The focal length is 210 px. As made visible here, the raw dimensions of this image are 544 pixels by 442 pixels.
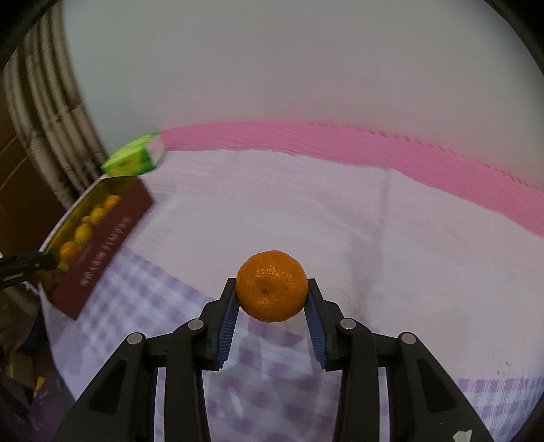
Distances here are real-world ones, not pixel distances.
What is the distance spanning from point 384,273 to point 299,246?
8.6cm

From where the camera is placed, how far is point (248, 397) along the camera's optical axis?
11.8 centimetres

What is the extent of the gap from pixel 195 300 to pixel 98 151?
4.211 feet

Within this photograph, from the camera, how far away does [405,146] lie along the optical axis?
0.31 metres

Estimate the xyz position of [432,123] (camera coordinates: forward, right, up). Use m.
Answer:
(0.279, 0.314, 0.208)

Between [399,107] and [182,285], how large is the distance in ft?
1.50

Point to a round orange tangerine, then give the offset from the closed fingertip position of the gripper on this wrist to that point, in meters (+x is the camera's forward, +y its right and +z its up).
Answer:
[272,286], offset (-0.028, -0.001, 0.009)

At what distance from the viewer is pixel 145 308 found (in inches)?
7.03

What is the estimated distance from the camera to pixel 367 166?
0.28m

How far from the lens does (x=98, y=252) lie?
20.8cm

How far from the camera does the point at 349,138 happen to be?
1.115ft

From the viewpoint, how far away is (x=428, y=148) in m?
0.30

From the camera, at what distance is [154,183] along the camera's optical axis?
1.130 feet

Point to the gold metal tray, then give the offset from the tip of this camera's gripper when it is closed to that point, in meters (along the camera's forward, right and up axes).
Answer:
[112, 185], offset (0.206, -0.328, 0.129)

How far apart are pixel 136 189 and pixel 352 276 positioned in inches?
11.90

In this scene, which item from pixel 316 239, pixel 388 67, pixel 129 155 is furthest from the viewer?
pixel 129 155

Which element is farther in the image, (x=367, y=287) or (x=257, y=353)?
(x=367, y=287)

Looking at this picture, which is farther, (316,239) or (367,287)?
(316,239)

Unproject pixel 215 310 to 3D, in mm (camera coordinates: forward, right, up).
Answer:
(89, -26, -36)
